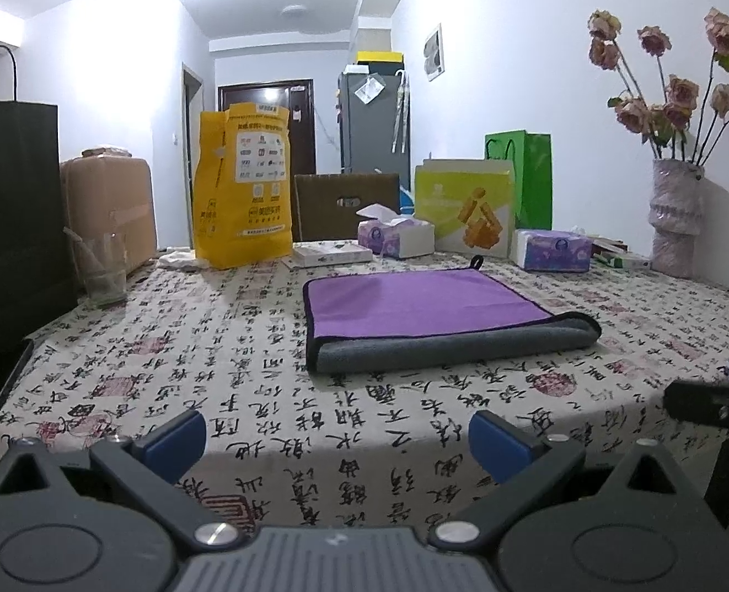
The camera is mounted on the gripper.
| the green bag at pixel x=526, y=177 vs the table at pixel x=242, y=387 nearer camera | The table |
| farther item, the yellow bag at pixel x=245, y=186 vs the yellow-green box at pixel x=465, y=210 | The yellow-green box |
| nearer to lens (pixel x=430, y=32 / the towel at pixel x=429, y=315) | The towel at pixel x=429, y=315 |
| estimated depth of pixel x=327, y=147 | 4.845m |
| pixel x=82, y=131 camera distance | 2.365m |
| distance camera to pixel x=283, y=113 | 0.736m |
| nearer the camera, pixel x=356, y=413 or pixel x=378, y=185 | Pixel x=356, y=413 |
